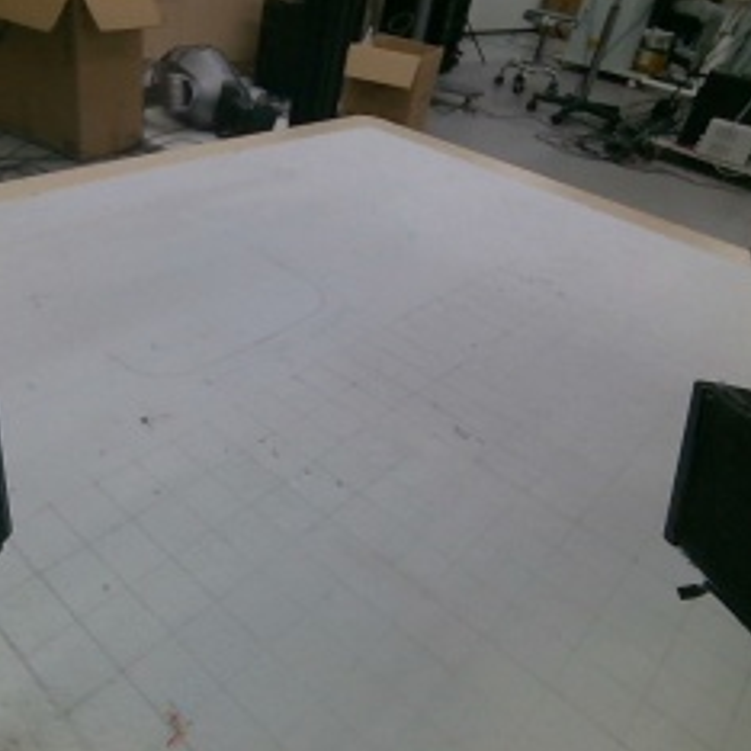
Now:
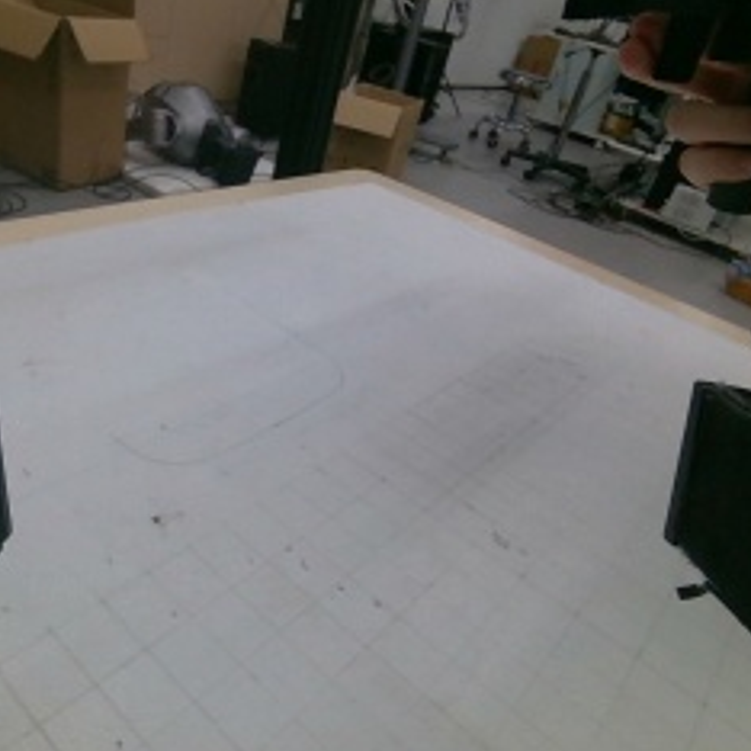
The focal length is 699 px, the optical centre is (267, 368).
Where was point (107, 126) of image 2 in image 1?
[124, 94]
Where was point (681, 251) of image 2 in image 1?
[717, 188]
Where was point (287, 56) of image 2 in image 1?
[299, 10]
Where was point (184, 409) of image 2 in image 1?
[174, 331]
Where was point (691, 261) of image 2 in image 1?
[727, 197]
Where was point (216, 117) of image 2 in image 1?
[232, 78]
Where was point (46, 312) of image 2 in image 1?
[50, 255]
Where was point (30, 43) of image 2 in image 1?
[44, 15]
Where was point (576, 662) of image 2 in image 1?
[518, 528]
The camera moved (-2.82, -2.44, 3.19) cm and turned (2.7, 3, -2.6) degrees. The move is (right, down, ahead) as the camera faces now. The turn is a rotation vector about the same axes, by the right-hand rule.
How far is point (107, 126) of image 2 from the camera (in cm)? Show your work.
In image 1: (124, 94)
Lens distortion: small
With the camera's turn undone = (124, 94) rotated by (-2.7, -3, 2.6) degrees = (100, 121)
Parallax in x = 100 - 107 = -7 px, too small to triangulate
Depth ≈ 224.4 cm
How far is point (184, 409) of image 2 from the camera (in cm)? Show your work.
In image 1: (174, 331)
Lens distortion: small
With the camera's turn undone = (174, 331) rotated by (-2.7, -3, 2.6) degrees = (138, 359)
Parallax in y = 359 - 409 = -50 px
Pixels from centre = 359 - 368 = -9 px
Depth = (focal length · move down - pixels from centre · move ahead) / parallax = (699 · (-2.44) - (-9) · 3.19) / (-50) = (-1705.56 - (-28.71)) / (-50) = -1676.85 / (-50) = 33.5 cm
